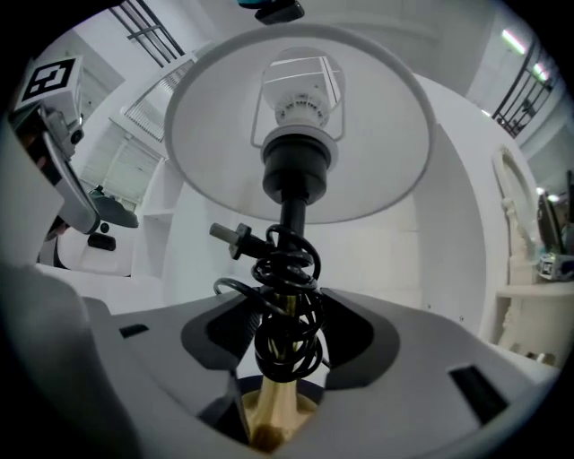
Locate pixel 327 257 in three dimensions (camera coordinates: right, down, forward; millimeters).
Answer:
(130, 103, 434)

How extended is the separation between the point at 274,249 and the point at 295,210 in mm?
32

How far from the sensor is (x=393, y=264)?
370 mm

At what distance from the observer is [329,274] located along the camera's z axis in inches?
16.47

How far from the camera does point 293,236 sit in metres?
0.09

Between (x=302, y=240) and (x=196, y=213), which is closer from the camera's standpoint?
(x=302, y=240)

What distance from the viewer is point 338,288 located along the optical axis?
39.9 cm

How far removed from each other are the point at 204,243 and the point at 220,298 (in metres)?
0.40

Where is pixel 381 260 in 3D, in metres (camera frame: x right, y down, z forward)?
(0.303, 0.110, 0.384)

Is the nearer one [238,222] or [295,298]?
[295,298]

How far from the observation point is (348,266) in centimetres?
40.9

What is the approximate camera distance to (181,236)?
326mm

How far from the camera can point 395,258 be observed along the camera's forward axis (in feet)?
1.22

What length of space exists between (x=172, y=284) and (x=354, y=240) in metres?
0.57

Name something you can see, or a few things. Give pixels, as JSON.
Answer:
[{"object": "plug", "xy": [236, 236]}, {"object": "white shade", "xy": [212, 125]}]

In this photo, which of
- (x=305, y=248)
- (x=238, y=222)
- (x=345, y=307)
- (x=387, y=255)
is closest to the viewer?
(x=345, y=307)

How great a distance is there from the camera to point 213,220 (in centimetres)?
44.8

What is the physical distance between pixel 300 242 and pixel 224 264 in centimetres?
50.9
